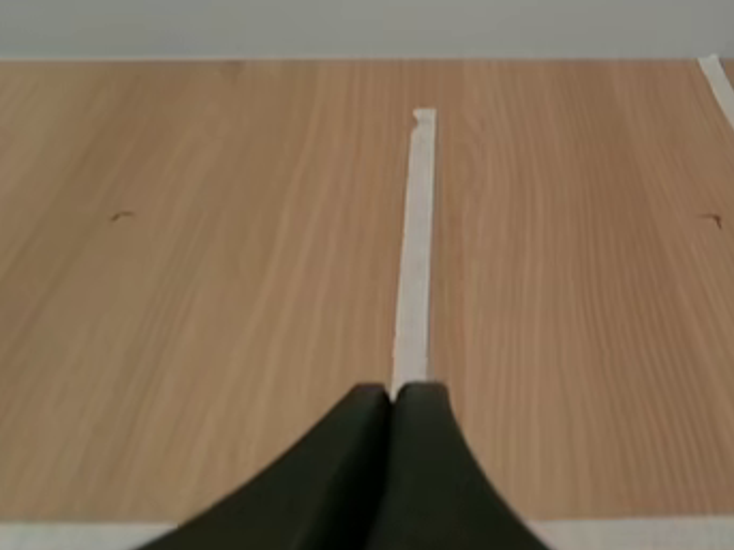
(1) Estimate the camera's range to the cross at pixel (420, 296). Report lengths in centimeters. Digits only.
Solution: 32.2
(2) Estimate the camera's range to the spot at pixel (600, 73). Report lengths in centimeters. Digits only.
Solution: 44.8
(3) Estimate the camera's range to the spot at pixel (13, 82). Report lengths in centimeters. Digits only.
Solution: 47.1
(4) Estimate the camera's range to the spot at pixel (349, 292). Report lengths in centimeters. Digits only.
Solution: 32.6
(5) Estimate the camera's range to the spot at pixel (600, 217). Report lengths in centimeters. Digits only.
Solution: 35.1
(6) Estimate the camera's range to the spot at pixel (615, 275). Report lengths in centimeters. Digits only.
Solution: 32.2
